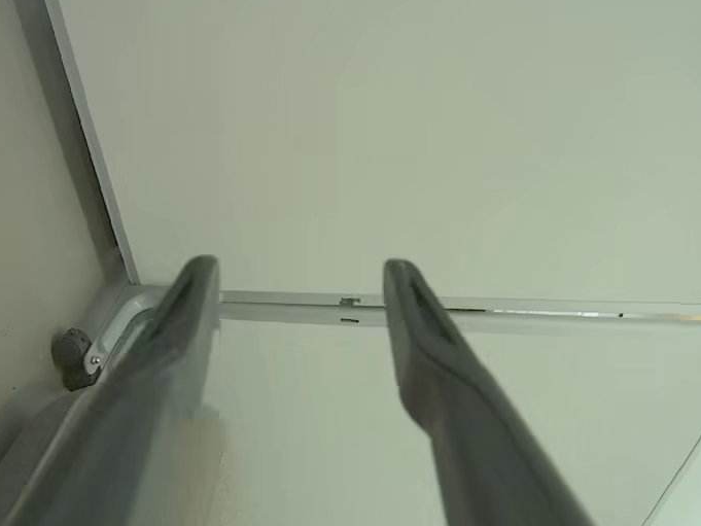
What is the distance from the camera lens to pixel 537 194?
804mm

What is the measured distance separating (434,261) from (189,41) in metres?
0.522

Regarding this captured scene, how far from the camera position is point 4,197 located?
65.4cm

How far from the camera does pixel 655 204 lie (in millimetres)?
809

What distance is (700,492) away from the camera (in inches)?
49.42

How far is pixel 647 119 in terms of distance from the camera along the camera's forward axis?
0.728 meters

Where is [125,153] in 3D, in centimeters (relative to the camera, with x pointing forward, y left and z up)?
(77.5, 36.2, 17.7)

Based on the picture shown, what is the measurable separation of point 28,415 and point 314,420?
61.1 cm

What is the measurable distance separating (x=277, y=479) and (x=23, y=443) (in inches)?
31.30

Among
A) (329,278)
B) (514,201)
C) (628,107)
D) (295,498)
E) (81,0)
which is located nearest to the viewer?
(81,0)

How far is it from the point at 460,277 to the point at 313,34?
0.474 m

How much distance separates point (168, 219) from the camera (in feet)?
2.778

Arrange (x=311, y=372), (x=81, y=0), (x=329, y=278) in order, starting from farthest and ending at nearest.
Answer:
(x=311, y=372)
(x=329, y=278)
(x=81, y=0)

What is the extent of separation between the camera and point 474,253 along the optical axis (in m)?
0.876

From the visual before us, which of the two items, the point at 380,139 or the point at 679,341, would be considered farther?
the point at 679,341

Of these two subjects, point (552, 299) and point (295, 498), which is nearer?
point (552, 299)

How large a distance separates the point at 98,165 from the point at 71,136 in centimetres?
8.8

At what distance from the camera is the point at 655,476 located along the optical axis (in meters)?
1.223

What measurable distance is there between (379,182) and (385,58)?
190 mm

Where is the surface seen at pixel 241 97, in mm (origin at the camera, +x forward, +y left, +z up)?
(718, 158, 243)

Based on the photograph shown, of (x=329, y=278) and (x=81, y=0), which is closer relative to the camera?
(x=81, y=0)

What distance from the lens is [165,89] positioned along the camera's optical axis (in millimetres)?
710

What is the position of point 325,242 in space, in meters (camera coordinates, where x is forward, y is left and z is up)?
(0.870, 0.042, 0.036)
